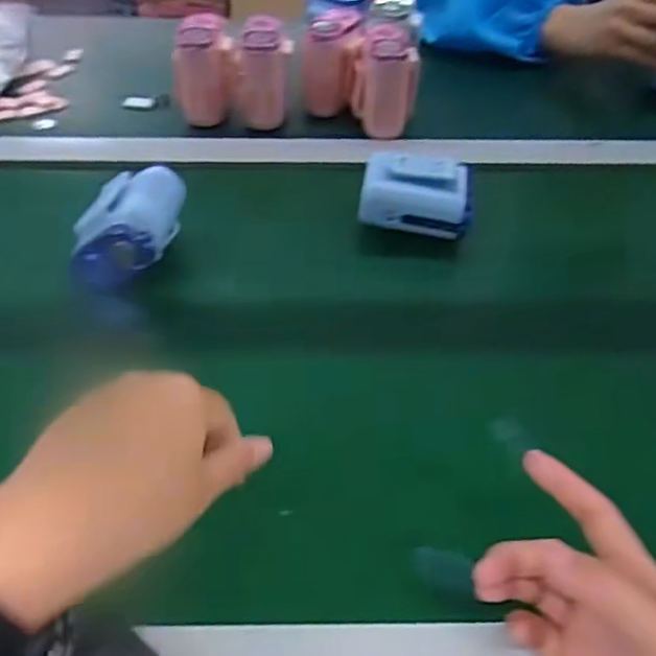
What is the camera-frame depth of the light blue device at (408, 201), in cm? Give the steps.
Edge pixels: (359, 199), (470, 199)
Real size across the line of sight ≈ 8.4 cm
Apparent size = 470 − 359 = 111 px
Focal length ≈ 670 px
Distance = focal length × real size / apparent size = 670 × 8.4 / 111 = 50.7 cm
